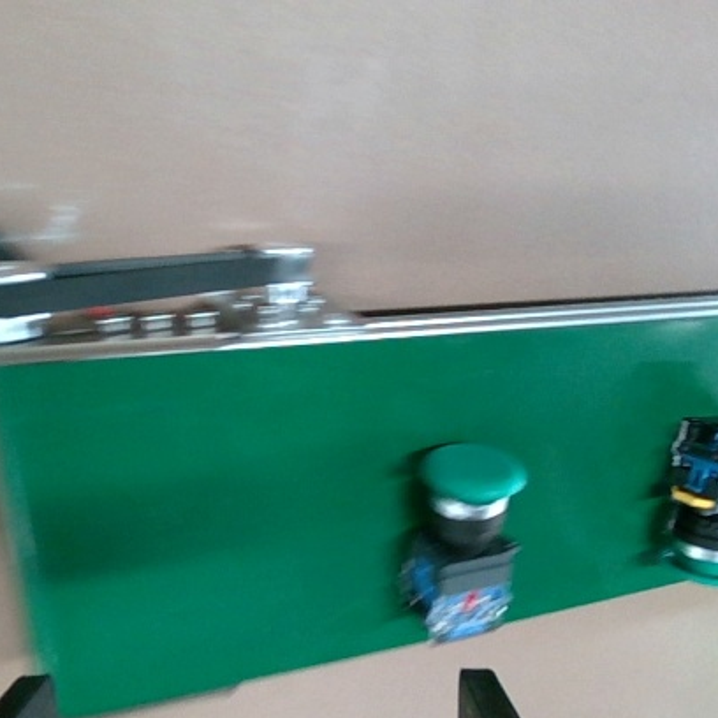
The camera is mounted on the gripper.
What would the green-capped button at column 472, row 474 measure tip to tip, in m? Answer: Around 0.045m
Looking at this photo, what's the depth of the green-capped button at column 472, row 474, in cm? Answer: Around 27.4cm
